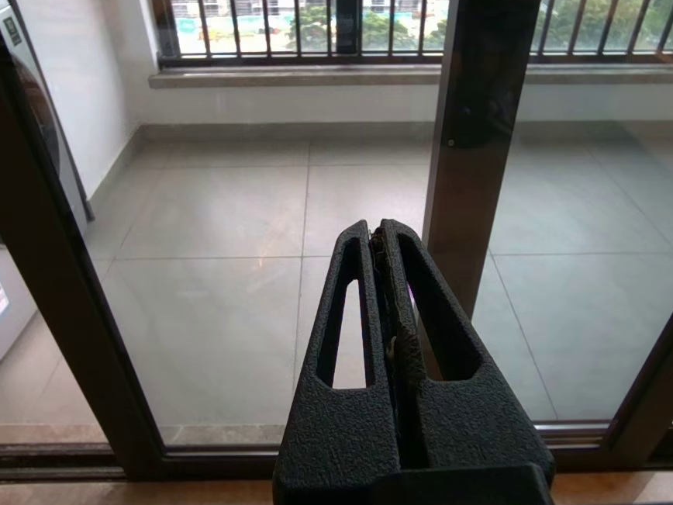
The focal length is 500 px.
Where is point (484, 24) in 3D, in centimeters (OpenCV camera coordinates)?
(14.2, -22.1, 48.0)

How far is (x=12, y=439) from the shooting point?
3.575ft

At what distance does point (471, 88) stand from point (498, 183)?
132mm

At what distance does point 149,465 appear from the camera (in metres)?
0.996

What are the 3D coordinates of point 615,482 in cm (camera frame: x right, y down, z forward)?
(58.3, 48.1, 104.6)

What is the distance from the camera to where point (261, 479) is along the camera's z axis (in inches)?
39.83

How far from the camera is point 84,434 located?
106.9 centimetres

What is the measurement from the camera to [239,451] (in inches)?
38.74

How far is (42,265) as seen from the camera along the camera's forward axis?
646 mm

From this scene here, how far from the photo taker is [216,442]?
994 millimetres

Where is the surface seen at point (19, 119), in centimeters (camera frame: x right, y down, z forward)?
(-33.6, -14.1, 52.4)

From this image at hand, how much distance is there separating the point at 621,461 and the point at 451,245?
2.587 feet

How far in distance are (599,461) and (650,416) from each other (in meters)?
0.173

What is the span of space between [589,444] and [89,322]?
100.3cm

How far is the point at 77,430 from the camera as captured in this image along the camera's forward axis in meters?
1.072

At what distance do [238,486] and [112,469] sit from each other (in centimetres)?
27.1

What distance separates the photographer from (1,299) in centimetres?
122.2
